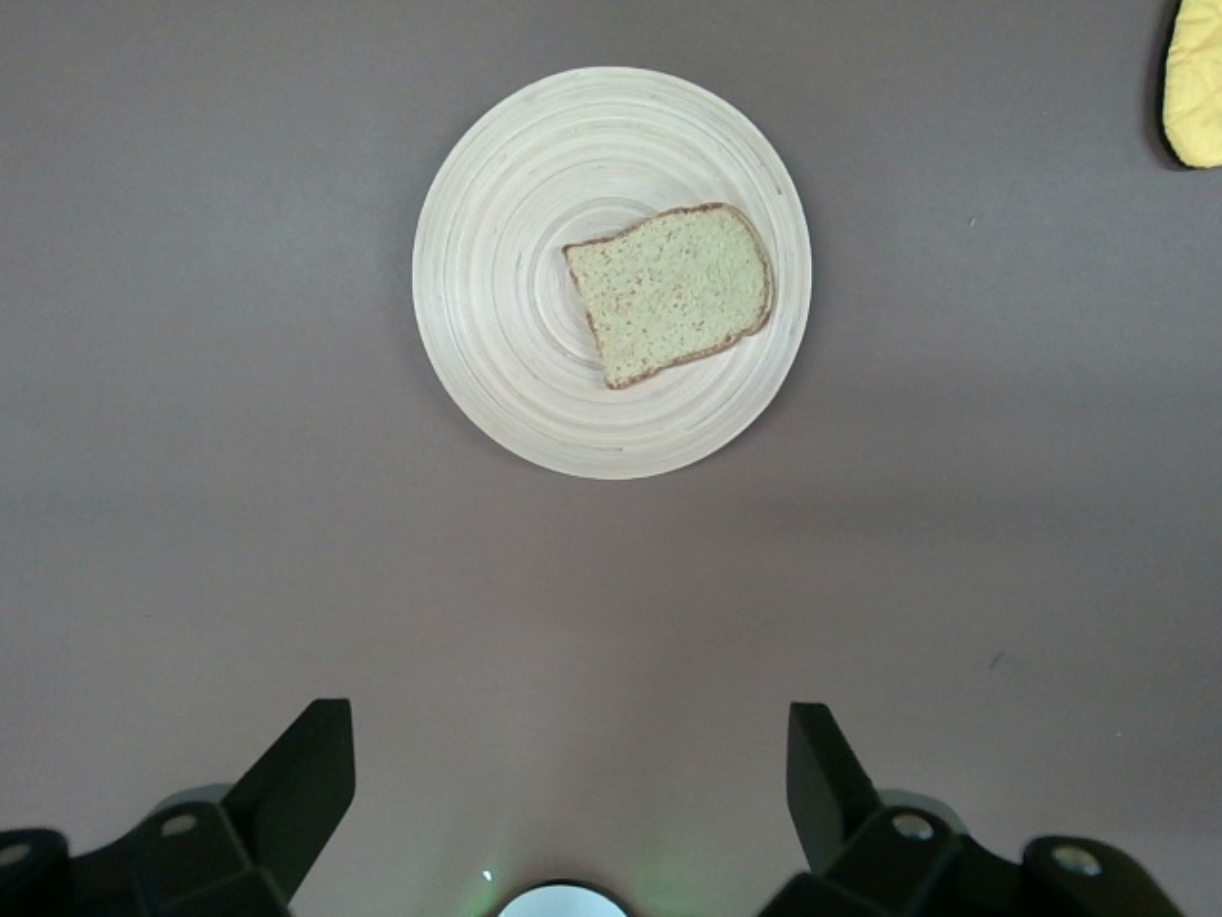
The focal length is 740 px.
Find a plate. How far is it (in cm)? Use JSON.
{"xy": [592, 151], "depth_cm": 56.0}
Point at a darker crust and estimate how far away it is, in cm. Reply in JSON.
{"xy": [770, 287], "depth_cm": 56.3}
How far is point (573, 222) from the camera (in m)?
0.57
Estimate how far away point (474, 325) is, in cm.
58.9
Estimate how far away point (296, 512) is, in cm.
63.9
